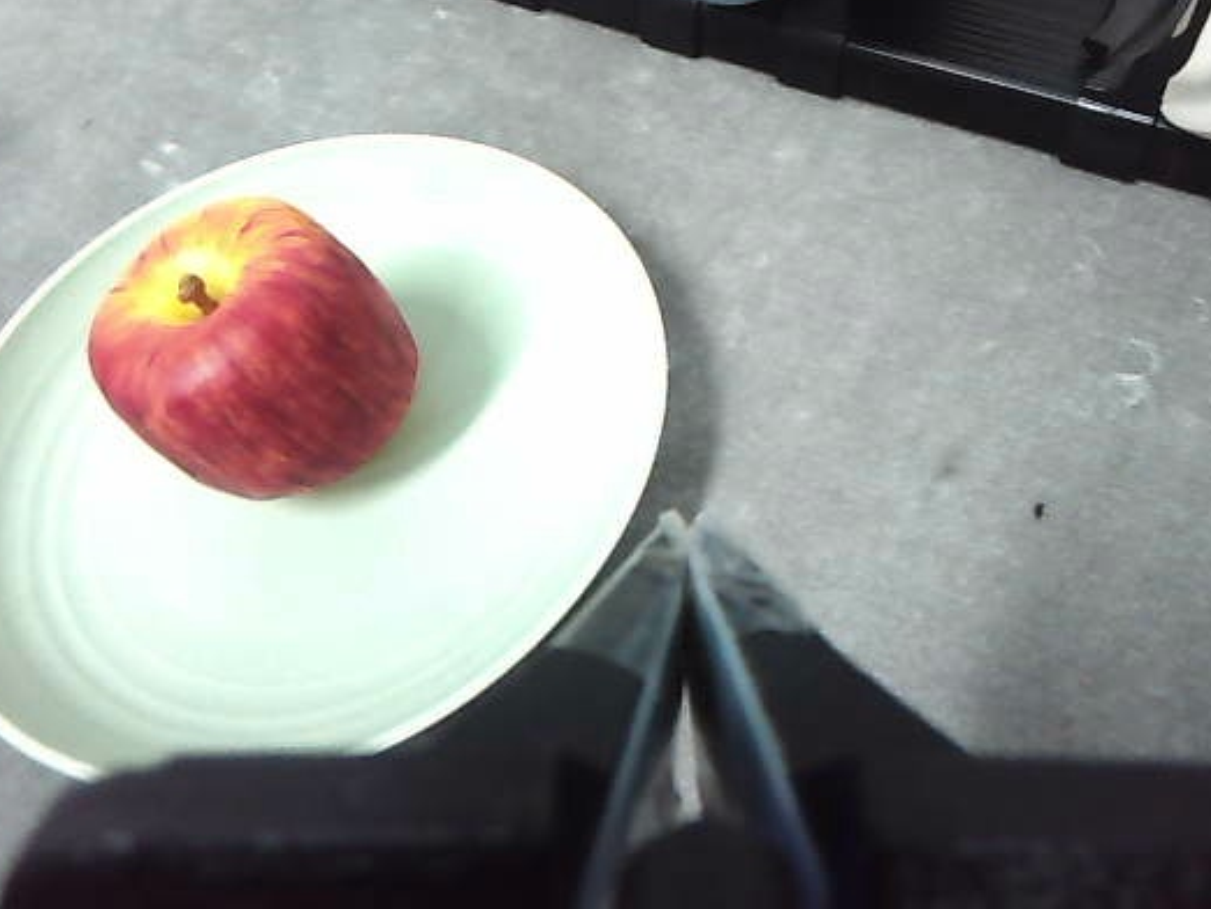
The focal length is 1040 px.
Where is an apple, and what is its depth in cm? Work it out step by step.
Location: (249, 346)
Opposite edges: (140, 253), (372, 453)
Apparent span = √((372 - 140)² + (453 - 253)²) = 306 px
True span ≈ 7.3 cm
Depth = focal length × true span / apparent span = 1040 × 7.3 / 306 = 24.8 cm
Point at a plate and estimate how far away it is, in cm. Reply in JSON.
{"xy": [131, 617], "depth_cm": 26.6}
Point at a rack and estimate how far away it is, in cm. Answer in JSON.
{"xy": [1028, 15], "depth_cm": 36.4}
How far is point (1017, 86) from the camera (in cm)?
32.3
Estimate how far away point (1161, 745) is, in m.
0.232
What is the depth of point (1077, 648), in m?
0.246
